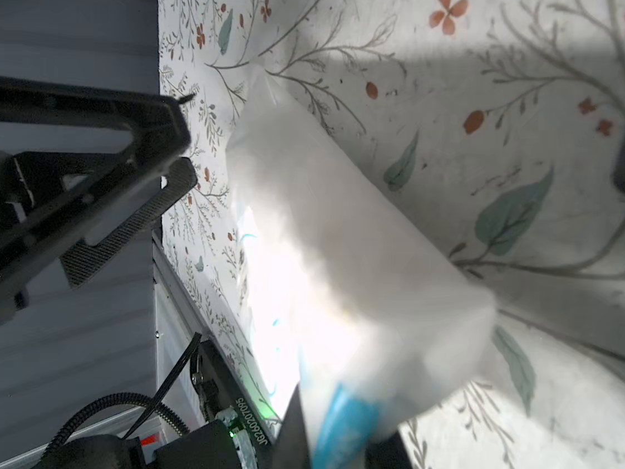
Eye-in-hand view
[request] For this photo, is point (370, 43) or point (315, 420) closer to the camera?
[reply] point (315, 420)
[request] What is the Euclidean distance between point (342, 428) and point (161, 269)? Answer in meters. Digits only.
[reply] 0.485
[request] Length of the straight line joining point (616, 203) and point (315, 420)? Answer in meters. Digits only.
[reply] 0.086
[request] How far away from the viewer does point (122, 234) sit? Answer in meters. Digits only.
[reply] 0.202
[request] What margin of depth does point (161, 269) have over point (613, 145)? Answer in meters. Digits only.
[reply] 0.432
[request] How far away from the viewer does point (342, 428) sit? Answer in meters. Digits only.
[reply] 0.077
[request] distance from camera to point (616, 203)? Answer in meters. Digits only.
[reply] 0.088
